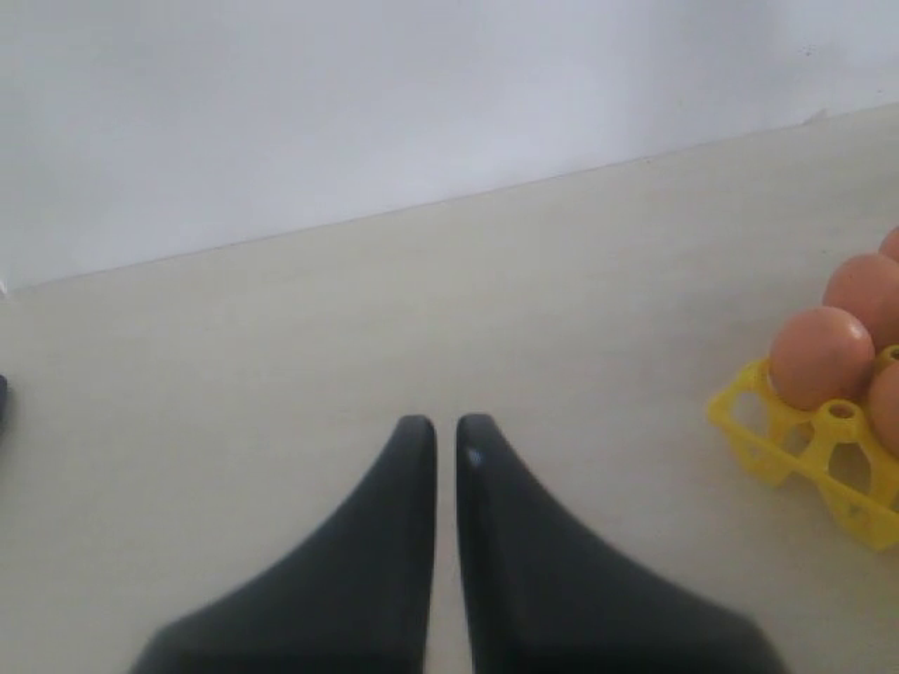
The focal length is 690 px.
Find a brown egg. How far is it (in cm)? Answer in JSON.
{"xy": [822, 351], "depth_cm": 30.2}
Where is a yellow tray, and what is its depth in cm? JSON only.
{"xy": [769, 452], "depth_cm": 31.0}
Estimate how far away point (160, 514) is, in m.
0.396
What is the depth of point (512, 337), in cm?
46.7
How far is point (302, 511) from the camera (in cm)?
37.5
